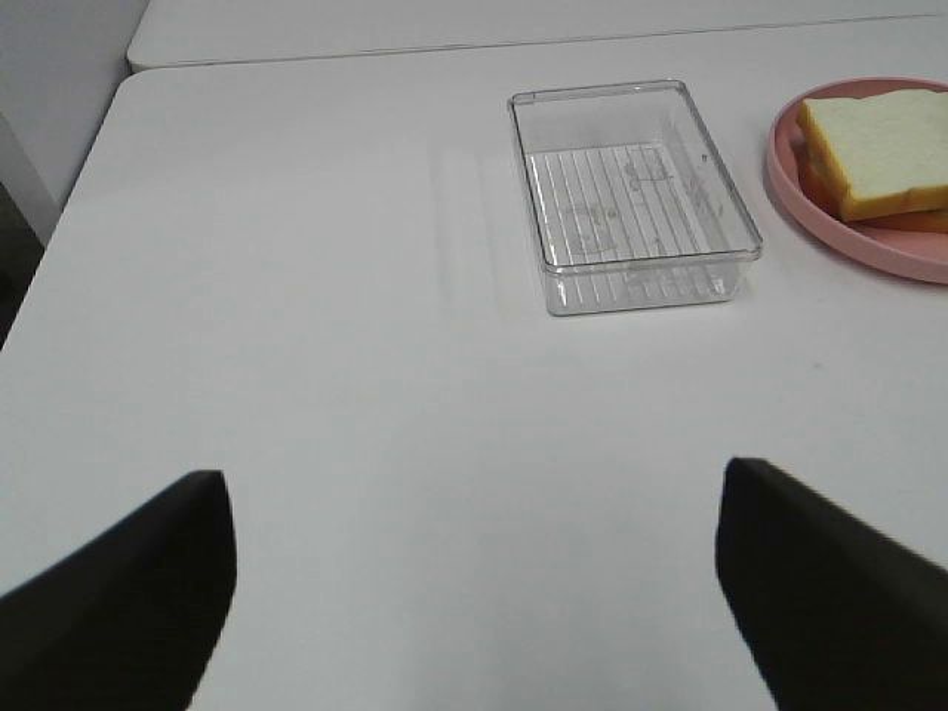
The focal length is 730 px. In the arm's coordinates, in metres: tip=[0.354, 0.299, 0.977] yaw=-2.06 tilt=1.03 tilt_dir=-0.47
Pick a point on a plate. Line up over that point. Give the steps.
Plate: at (916, 255)
Going straight down, the gripper lands: below the image
Gap right in the image ≈ 0.278 m
Gap up in the image ≈ 0.269 m
Image right, in the arm's axes = (cos(yaw), sin(yaw)) = (cos(-2.06), sin(-2.06)) = (-0.470, -0.883)
Image up, in the arm's axes = (-sin(yaw), cos(yaw)) = (0.883, -0.470)
Move = gap right × image right + gap up × image up = 0.278 × (-0.470, -0.883) + 0.269 × (0.883, -0.470) = (0.107, -0.372) m
Target = tip + move = (0.354, 0.299) + (0.107, -0.372) = (0.461, -0.073) m
Distance to move = √(0.107² + (-0.372)²) = 0.387 m
Lined up already (within 0.02 m)? 0.387 ≥ 0.02, so no
